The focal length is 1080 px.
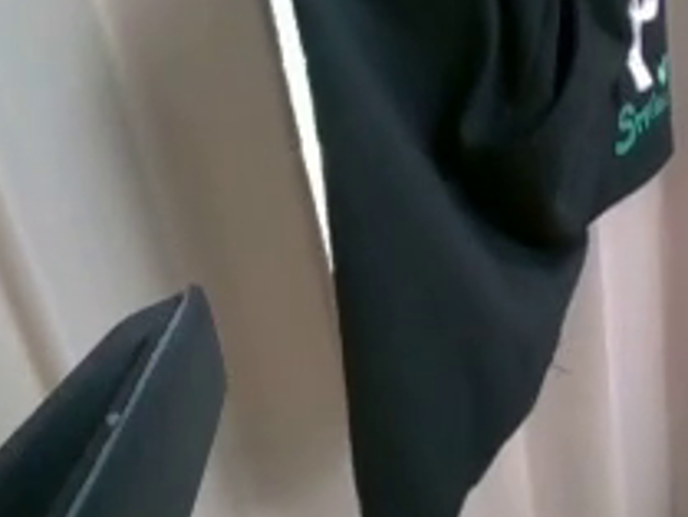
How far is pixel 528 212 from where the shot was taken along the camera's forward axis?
2.186 feet

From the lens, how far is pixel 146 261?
3.337 ft

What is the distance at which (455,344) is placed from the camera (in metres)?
0.641

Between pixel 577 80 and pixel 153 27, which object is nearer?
pixel 577 80

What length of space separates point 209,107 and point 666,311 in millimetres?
539

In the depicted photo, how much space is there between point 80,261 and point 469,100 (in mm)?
508

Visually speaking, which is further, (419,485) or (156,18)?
(156,18)

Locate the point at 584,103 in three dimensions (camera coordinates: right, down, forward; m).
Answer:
(0.143, -0.091, 0.630)

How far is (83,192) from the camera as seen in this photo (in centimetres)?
96.4

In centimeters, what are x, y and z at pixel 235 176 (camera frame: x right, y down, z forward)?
(-8.8, -6.9, 97.3)

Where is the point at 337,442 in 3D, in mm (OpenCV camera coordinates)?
(-4, 194, 1132)

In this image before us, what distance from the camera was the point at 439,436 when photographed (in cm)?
66.2

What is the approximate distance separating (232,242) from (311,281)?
3.15 inches

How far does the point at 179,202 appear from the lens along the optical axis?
0.991 meters

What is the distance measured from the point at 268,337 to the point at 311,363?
0.169ft

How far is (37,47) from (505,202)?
0.427m

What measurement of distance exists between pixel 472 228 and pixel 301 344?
46.1 centimetres

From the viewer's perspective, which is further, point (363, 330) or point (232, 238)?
point (232, 238)

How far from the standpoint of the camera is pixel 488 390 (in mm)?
677

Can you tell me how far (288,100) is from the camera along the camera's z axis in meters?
0.931

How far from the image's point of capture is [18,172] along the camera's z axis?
3.083ft
